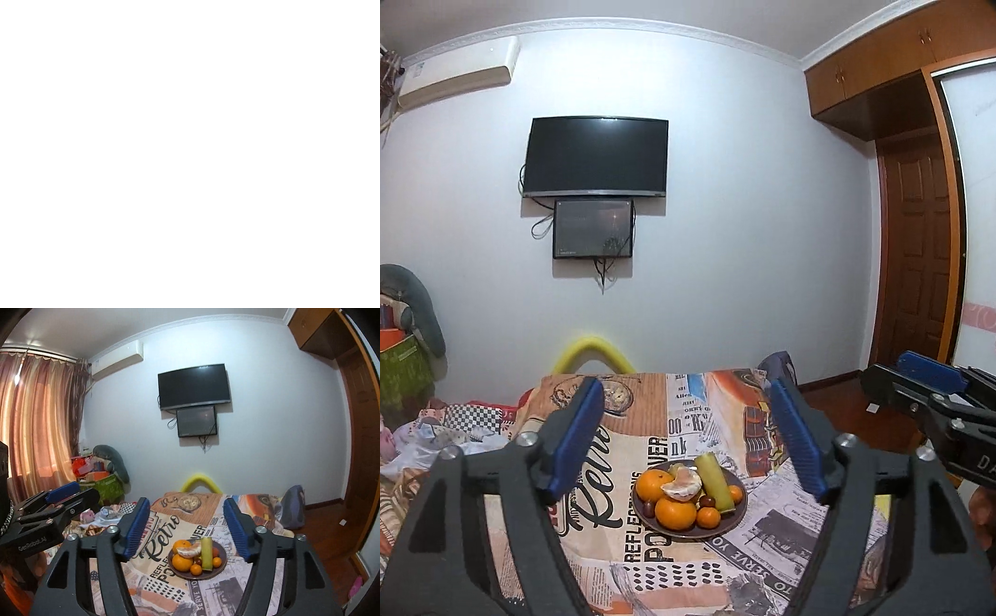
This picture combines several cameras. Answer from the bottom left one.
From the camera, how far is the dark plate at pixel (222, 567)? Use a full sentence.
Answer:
The range from the camera to the dark plate at pixel (222, 567) is 1.2 ft.
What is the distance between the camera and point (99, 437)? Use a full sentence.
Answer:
Point (99, 437) has a depth from the camera of 5.8 ft.
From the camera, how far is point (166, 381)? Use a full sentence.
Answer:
The z-distance from the camera to point (166, 381) is 4.5 ft.
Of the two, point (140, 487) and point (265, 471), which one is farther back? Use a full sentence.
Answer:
Of the pair point (140, 487) and point (265, 471), the one farther out is point (140, 487).
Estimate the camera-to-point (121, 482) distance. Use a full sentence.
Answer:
From where the picture was taken, point (121, 482) is about 5.9 ft away.
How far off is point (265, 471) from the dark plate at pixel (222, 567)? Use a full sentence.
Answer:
Point (265, 471) lies at a distance from the dark plate at pixel (222, 567) of about 4.2 ft.
